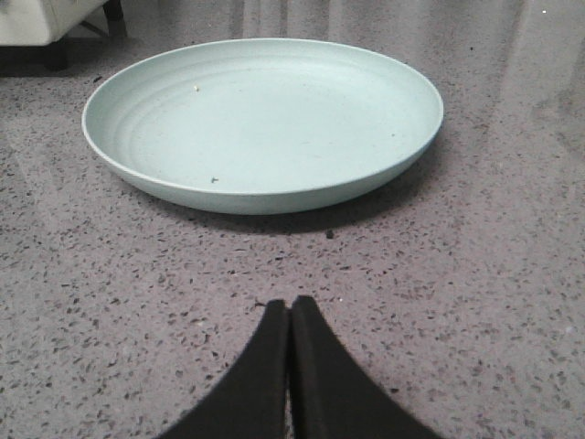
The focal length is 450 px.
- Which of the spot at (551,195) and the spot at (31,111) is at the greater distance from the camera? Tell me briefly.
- The spot at (31,111), I'd say.
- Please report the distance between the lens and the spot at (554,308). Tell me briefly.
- 17 cm.
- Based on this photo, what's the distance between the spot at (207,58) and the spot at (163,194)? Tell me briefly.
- Straight line: 16 cm.
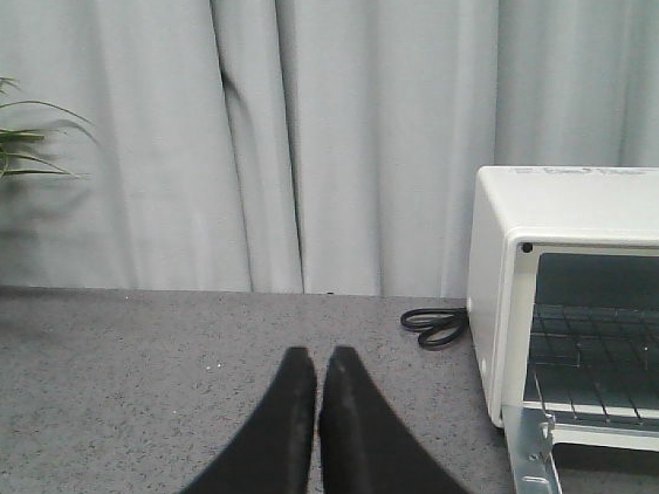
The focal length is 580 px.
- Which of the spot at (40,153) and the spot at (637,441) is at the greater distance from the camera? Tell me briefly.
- The spot at (40,153), I'd say.
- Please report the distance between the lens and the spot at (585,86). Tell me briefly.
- 66 cm.
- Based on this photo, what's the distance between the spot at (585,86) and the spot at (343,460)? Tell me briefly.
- Straight line: 69 cm.
